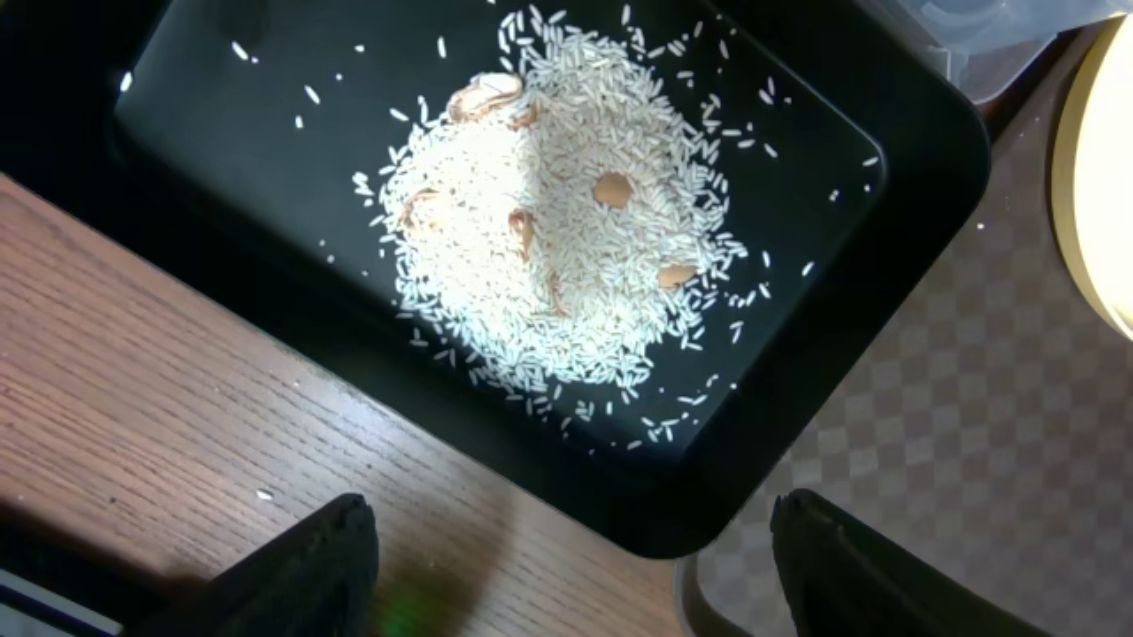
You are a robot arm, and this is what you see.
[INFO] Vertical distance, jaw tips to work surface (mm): 132
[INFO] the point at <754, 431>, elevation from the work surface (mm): 17
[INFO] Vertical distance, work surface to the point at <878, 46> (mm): 26
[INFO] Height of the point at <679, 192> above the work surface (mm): 0
